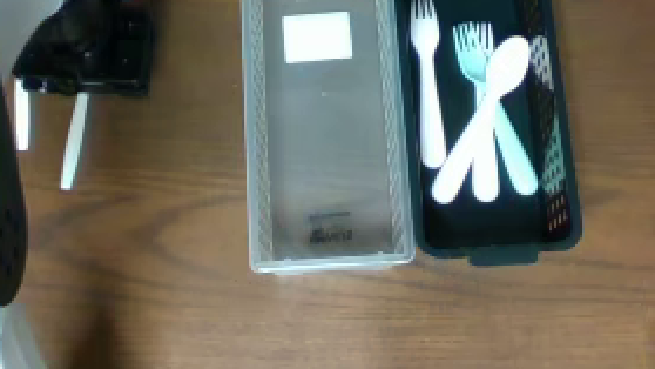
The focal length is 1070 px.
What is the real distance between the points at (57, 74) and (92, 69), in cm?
3.0
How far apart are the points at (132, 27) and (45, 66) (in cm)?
7.5
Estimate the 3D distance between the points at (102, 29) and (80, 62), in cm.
3.4
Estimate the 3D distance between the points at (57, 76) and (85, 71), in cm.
2.4
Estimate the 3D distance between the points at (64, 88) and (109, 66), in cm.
4.4
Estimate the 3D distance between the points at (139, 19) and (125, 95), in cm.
6.1
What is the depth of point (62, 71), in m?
0.844
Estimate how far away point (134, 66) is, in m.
0.843
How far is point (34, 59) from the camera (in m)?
0.849
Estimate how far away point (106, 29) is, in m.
0.818
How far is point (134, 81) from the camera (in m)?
0.838
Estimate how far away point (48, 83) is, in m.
0.870
